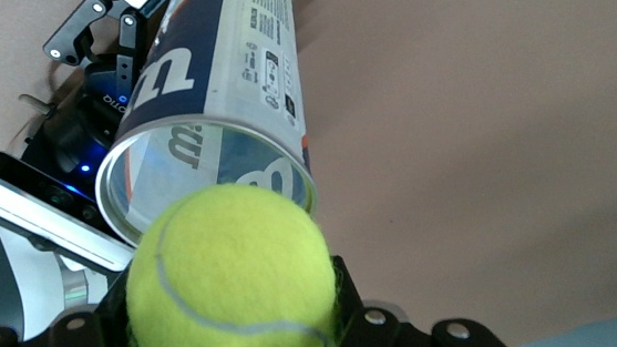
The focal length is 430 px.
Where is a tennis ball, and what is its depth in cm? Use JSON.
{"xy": [232, 284], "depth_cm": 11.0}
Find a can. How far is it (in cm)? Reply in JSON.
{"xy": [214, 114], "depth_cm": 14.6}
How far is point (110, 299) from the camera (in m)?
0.124
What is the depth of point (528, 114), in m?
0.389
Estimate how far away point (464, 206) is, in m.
0.474
